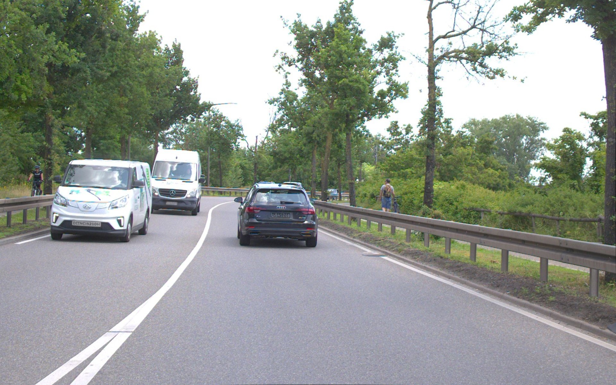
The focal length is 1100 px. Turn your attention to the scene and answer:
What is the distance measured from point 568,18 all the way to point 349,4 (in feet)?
101

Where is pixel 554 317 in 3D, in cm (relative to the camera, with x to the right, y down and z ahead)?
(286, 147, 1262)

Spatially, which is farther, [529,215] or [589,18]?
[529,215]

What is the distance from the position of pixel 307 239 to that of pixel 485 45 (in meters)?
6.39

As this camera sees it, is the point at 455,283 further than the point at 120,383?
Yes

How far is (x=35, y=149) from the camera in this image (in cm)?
7136

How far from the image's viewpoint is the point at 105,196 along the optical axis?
2514 cm

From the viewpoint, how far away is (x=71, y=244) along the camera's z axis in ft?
75.7

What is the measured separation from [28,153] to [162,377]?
209 feet

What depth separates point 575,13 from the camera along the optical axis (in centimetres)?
1746

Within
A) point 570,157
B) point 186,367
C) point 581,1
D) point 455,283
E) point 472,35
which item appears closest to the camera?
point 186,367

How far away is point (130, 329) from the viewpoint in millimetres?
10757

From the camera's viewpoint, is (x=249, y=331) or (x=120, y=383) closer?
(x=120, y=383)

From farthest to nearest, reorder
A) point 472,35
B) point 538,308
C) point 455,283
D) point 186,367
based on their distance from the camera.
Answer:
point 472,35
point 455,283
point 538,308
point 186,367

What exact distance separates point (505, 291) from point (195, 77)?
59872mm

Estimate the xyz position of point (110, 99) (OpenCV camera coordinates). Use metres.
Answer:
(-8.53, -3.88, 47.95)

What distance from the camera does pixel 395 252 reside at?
23.1 metres

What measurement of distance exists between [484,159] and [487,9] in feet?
96.2

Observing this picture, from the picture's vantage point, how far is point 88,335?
10.4 meters

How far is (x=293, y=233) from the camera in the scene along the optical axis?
23832mm

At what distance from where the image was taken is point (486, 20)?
26.9 meters

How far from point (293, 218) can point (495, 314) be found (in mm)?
11427

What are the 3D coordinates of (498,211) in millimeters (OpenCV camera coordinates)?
(5842, 681, 33372)
